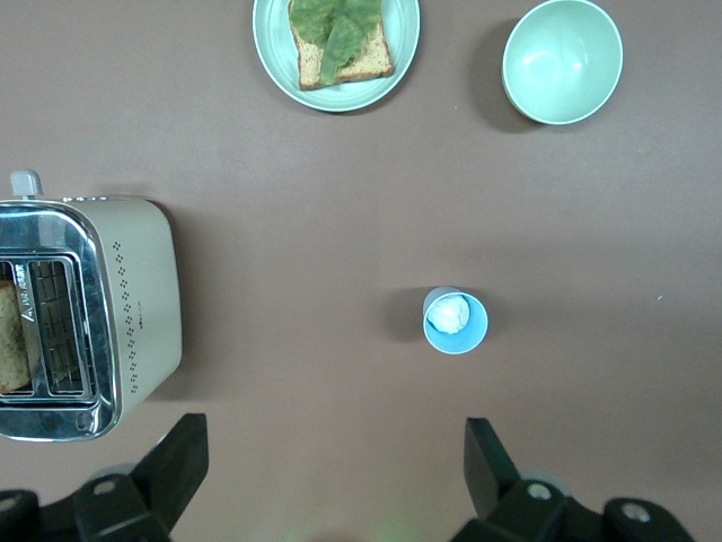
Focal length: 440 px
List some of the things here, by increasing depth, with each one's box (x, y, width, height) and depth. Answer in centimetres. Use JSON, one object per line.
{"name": "silver toaster", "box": [0, 171, 182, 271], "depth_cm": 43.2}
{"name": "bread slice", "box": [0, 280, 30, 113], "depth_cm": 43.8}
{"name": "green lettuce leaf", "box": [290, 0, 92, 85], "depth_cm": 50.0}
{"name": "bread slice", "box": [290, 18, 104, 72], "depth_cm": 52.2}
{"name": "mint green bowl", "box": [502, 0, 121, 124], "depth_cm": 53.0}
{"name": "mint green plate", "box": [253, 0, 168, 112], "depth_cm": 53.3}
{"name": "small blue cup", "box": [423, 287, 65, 68], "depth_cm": 54.3}
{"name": "white egg", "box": [426, 295, 43, 39], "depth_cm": 56.9}

